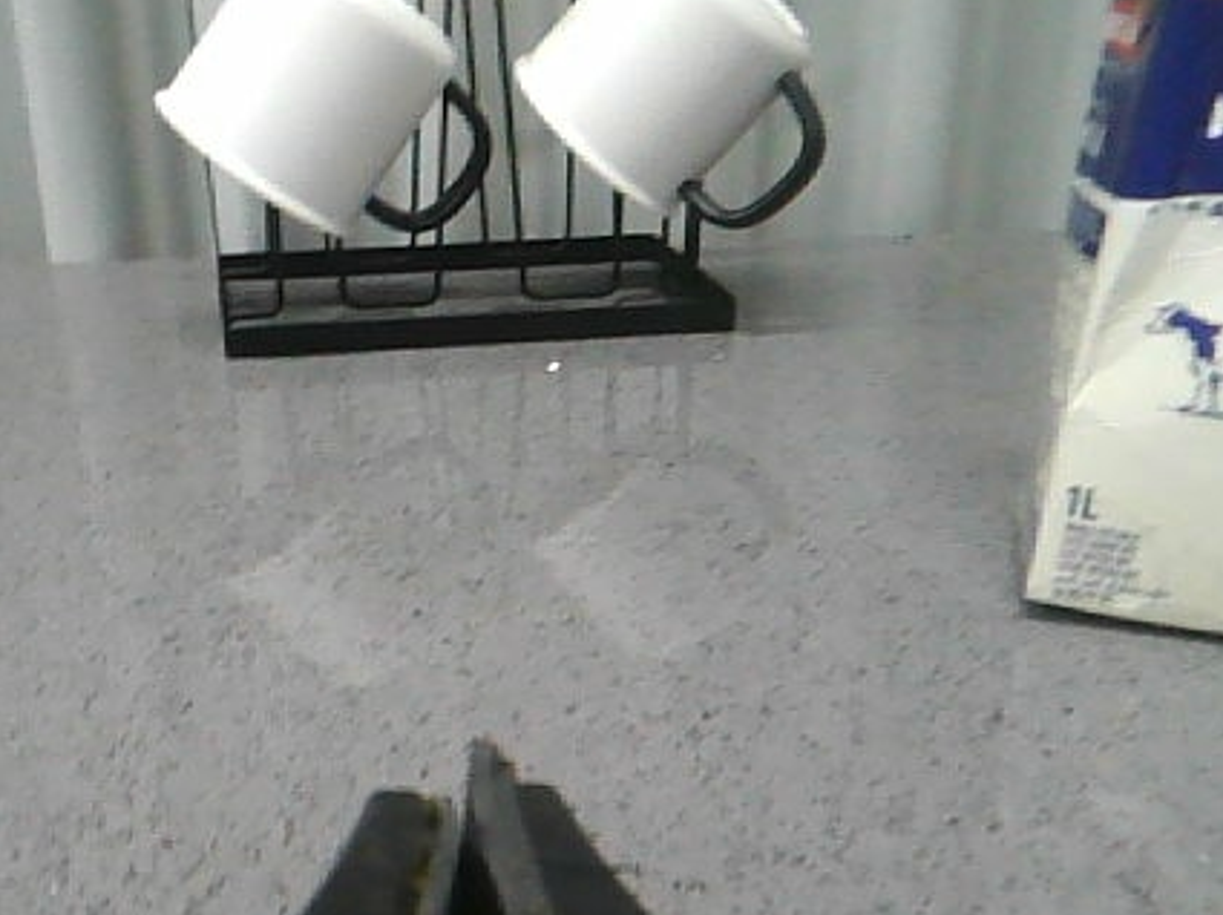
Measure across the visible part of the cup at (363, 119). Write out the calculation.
True size ≈ 12.3 cm
Edges: (215, 15), (469, 194)
Size in the image = √((469 − 215)² + (194 − 15)²) = 311 px
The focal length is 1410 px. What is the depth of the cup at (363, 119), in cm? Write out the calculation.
Depth = focal length × true size / size in the image = 1410 × 12.3 / 311 = 55.8 cm
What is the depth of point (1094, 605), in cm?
37.9
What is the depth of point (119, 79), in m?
0.72
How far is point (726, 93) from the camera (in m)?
0.56
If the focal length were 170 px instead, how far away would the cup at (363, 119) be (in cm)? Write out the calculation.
Depth = focal length × true size / size in the image = 170 × 12.3 / 311 = 6.7 cm
